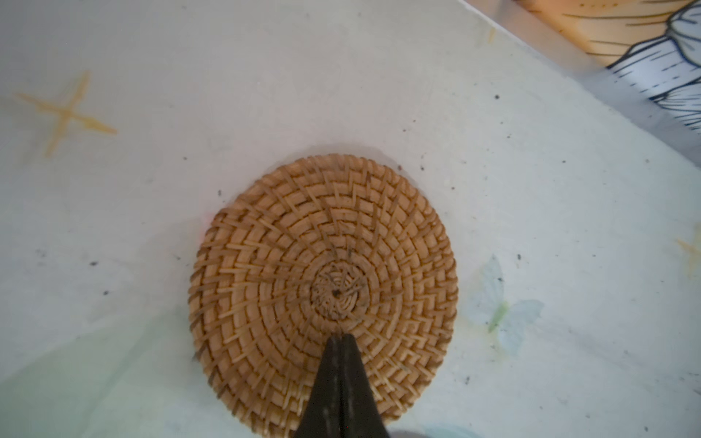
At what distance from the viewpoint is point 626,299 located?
140mm

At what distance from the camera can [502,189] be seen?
0.409 ft

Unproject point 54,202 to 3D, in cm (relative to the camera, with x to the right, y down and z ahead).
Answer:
(-9.8, -0.3, 8.4)

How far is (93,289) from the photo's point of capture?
0.085 metres

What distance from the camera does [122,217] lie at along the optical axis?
0.088m

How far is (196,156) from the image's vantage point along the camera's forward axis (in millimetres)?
95

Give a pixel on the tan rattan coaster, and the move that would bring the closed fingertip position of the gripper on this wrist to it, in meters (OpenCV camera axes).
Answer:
[322,265], offset (-0.007, -0.031, 0.002)

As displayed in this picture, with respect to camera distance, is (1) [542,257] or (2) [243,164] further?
(1) [542,257]

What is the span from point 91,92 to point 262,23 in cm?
6.7

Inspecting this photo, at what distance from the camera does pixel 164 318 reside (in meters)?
0.089

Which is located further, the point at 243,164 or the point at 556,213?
the point at 556,213

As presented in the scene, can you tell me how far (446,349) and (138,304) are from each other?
0.400 feet

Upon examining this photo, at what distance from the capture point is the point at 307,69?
0.346 feet

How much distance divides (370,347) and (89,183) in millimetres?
118

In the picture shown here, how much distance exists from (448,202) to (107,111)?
0.466 feet

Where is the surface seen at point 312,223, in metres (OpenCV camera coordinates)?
(-0.011, 0.005, 0.096)

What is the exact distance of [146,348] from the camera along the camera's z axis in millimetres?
88
